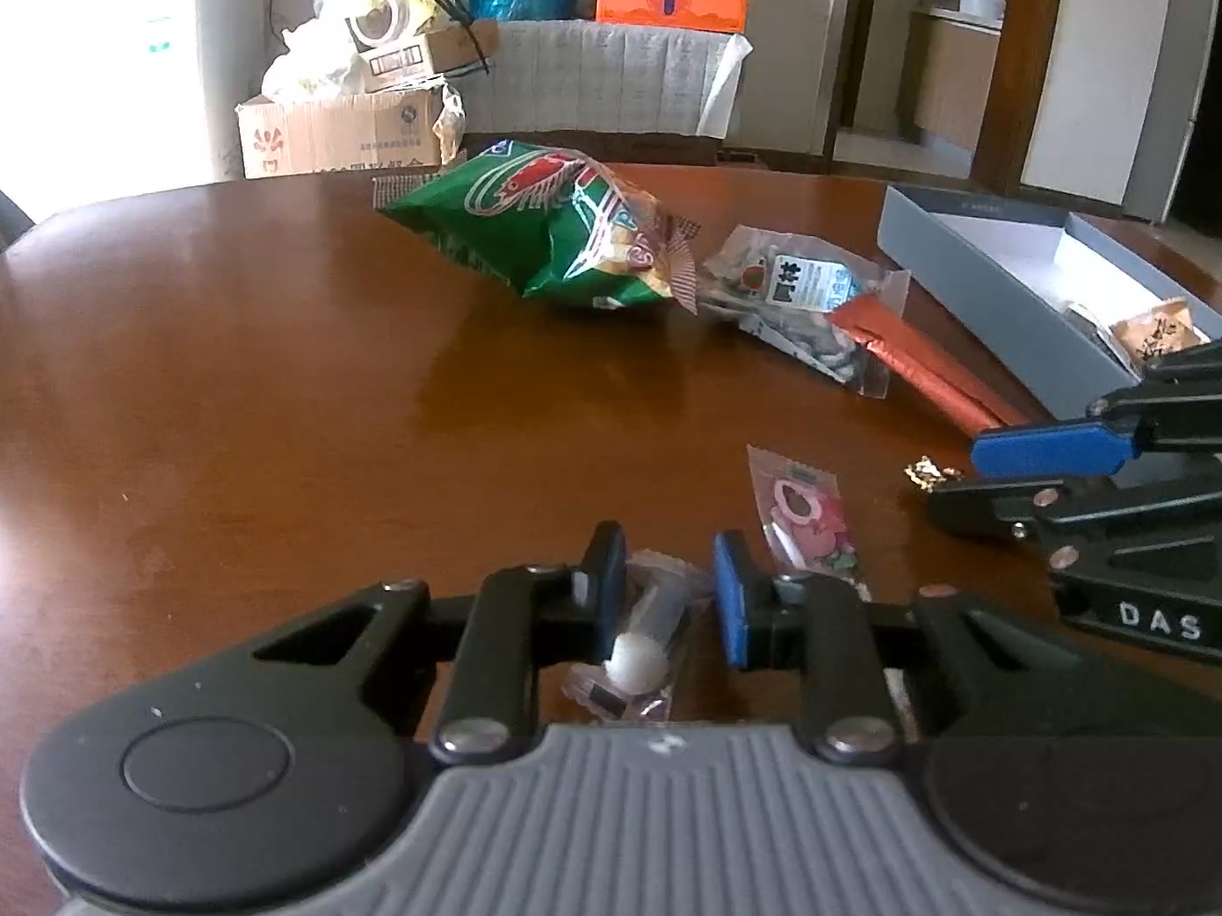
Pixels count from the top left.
toward the green cracker bag near x=564, y=231, the camera-relative depth direction for the white ball: farther
Pushing the white ball to the pink wrapped sweet moves it, in depth from the camera, farther
The horizontal direction the pink wrapped sweet must move in the image to reach the green cracker bag near x=564, y=231 is left.
Considering only the image's vertical axis, the way the white ball lies from the pink wrapped sweet is down.
the on-screen vertical direction for getting the green cracker bag near x=564, y=231 to the white ball is down
